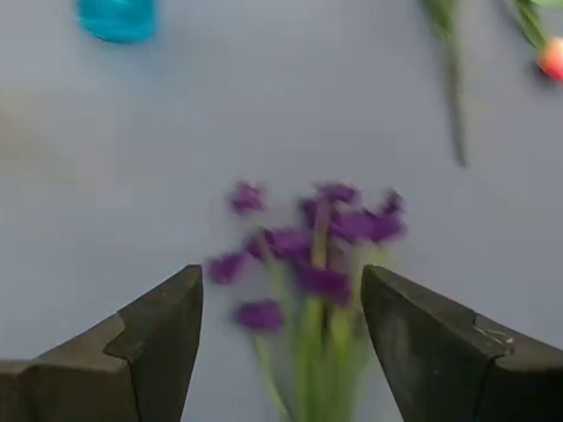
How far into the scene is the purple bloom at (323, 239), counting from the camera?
Estimated at 10.4 in.
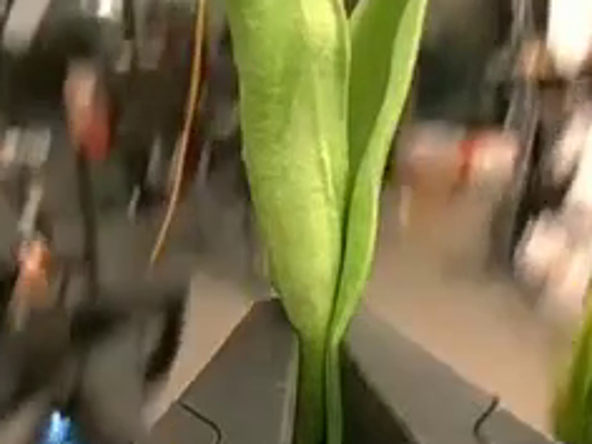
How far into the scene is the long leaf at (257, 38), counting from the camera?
Estimated at 3.8 in.
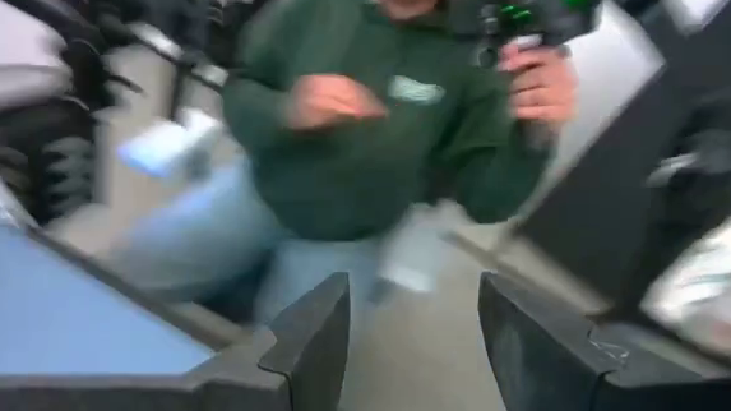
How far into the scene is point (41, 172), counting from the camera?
Estimated at 24.5 in.
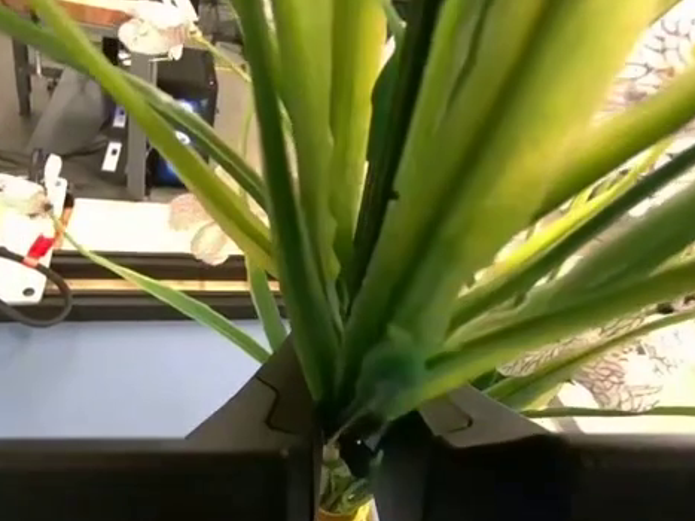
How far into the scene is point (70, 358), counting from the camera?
Estimated at 13.9 in.
